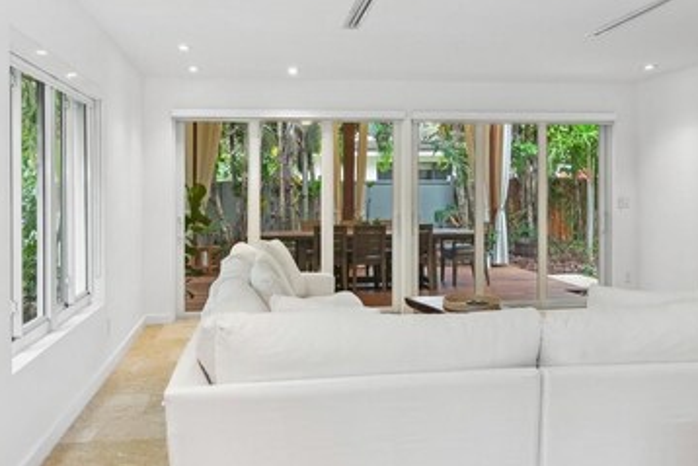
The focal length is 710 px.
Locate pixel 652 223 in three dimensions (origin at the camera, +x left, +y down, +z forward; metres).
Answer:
(-3.07, -0.10, 7.11)

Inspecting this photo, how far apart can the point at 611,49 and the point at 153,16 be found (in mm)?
3465

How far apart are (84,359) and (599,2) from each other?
147 inches

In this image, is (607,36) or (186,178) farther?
(186,178)

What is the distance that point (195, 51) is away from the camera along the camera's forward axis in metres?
5.50

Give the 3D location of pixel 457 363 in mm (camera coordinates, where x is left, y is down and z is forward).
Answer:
(-369, 442, 2434)

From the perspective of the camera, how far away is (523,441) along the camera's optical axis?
244 centimetres

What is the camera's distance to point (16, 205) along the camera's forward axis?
321cm

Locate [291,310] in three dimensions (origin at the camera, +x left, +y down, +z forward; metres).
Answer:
(0.23, 0.31, 2.86)

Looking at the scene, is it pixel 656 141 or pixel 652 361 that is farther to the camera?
pixel 656 141

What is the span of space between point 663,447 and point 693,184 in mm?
4585

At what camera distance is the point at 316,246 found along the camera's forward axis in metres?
7.24

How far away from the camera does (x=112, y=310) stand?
5.14m

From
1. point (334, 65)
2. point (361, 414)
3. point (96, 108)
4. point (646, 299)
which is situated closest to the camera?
point (361, 414)

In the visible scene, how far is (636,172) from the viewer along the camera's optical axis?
7361 mm

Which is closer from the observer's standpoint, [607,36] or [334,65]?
[607,36]

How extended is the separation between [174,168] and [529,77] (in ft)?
11.7

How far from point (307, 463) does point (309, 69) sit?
4559mm

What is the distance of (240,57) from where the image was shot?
18.8 ft

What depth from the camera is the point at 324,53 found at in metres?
5.62

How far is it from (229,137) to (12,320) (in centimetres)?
407

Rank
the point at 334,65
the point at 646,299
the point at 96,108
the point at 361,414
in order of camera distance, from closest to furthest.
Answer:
the point at 361,414 → the point at 646,299 → the point at 96,108 → the point at 334,65

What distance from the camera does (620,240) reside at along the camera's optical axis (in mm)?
7397
